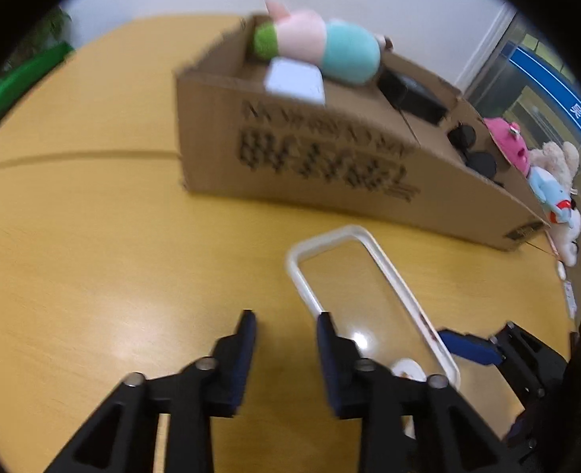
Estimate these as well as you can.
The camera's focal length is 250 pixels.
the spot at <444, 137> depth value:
341 mm
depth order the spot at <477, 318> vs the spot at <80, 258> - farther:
The spot at <477, 318>
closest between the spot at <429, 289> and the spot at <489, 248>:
The spot at <429, 289>
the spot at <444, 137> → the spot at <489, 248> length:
216 mm
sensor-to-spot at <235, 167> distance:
147 mm
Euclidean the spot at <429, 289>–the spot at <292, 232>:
123 mm
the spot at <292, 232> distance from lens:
170 mm
